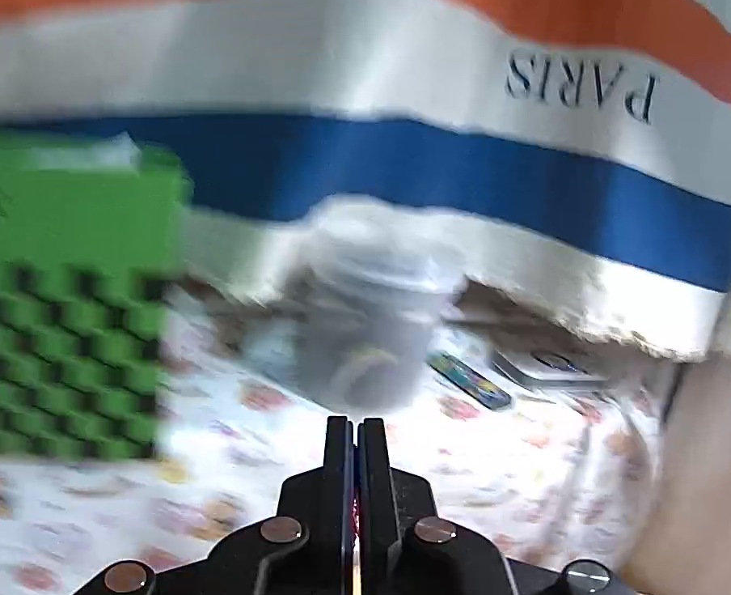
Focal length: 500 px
Operator: Where in the image do you see a green checkered box, and how far from the camera (in centimetres)?
Robot: (x=2, y=297), 16 centimeters
Operator: how much further is the spot at (x=702, y=484) than the spot at (x=644, y=255) from the cam
A rough figure will do.
Robot: 5 centimeters
